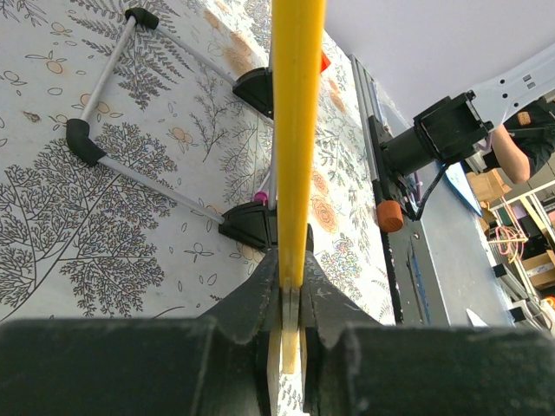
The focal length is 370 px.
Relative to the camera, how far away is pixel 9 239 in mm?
156

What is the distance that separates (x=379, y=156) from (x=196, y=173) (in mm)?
374

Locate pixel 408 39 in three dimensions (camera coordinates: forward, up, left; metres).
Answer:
(0.755, 0.348, -0.271)

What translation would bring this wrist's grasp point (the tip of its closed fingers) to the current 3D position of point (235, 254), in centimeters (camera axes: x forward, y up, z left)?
(9.9, -1.0, 3.2)

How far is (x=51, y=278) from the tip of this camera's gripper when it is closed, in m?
0.101

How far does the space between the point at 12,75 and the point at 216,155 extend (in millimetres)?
129

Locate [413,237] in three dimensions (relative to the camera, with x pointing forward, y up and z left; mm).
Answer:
(520, -41, -193)

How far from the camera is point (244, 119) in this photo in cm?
33.6

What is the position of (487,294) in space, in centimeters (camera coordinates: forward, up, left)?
(69.9, -16.7, -40.8)

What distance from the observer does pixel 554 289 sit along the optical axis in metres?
3.532

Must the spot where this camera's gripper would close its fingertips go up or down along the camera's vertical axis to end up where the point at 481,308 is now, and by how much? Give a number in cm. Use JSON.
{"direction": "down", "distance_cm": 15.4}

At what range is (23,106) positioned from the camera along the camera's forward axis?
188mm

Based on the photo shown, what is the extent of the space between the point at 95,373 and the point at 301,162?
0.155ft

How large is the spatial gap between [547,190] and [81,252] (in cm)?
478.5

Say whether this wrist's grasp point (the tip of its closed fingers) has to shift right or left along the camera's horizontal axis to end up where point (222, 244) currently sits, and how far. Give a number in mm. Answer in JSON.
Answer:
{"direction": "left", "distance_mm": 40}

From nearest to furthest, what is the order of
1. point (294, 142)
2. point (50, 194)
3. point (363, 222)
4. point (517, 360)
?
point (517, 360)
point (294, 142)
point (50, 194)
point (363, 222)

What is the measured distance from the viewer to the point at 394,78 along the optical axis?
2.696ft

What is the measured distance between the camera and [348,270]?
1.138ft

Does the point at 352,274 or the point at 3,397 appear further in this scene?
the point at 352,274

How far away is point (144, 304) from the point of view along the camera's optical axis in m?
0.185

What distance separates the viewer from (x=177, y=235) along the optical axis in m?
0.219

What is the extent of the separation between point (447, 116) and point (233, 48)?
30.2cm

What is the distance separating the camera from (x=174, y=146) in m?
0.253

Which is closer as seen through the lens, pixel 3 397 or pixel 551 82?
pixel 3 397

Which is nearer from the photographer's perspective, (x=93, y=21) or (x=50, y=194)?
(x=50, y=194)

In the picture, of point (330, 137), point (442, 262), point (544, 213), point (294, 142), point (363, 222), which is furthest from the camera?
point (544, 213)

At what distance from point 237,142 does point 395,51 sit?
609 millimetres
